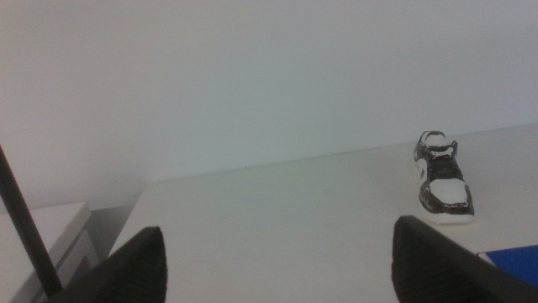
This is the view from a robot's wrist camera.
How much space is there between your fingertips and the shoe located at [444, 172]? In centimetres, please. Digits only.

38.5

